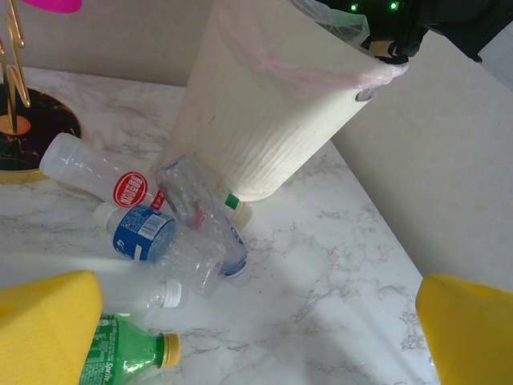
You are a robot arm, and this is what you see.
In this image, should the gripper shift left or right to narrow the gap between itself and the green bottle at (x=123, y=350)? left
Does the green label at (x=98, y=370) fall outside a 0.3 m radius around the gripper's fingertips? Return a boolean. false
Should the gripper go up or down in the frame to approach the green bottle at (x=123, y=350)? down
